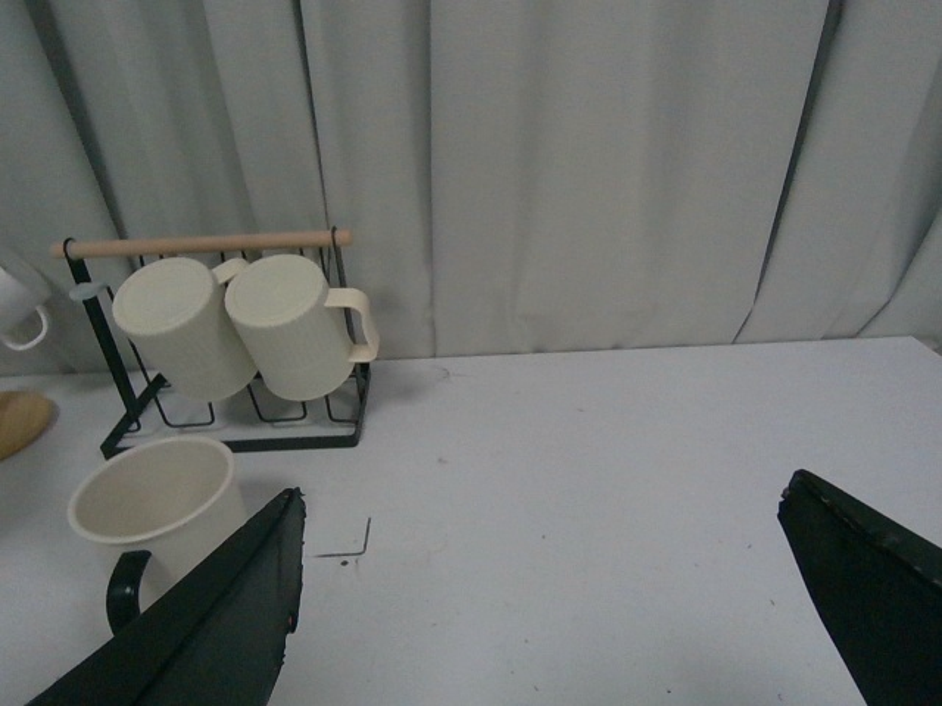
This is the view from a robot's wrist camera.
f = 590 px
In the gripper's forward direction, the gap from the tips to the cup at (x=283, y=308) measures 31.0 cm.
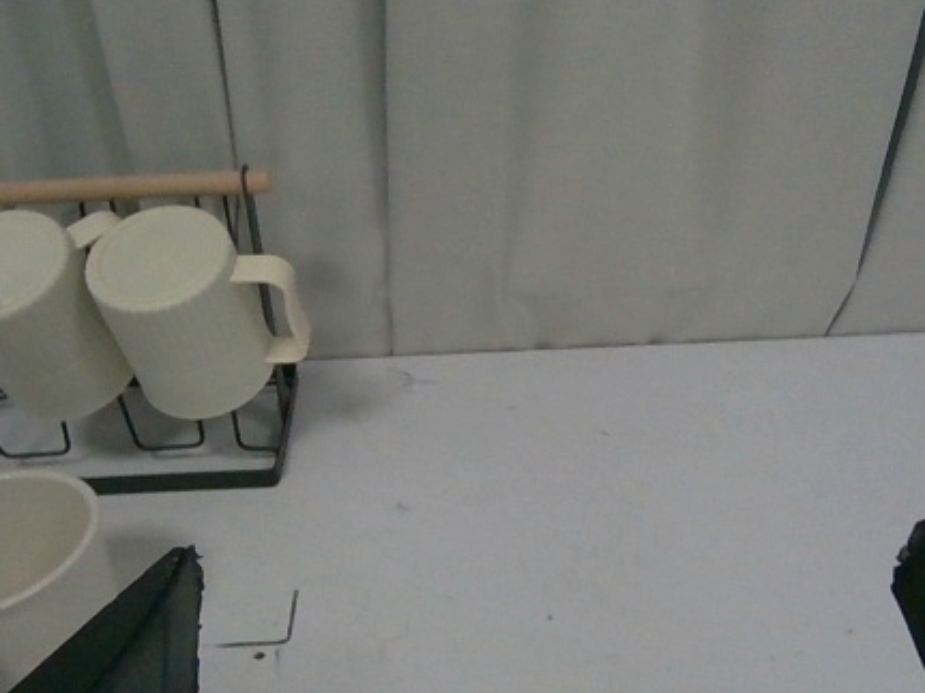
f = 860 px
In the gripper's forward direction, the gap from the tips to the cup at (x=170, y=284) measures 31.1 cm.
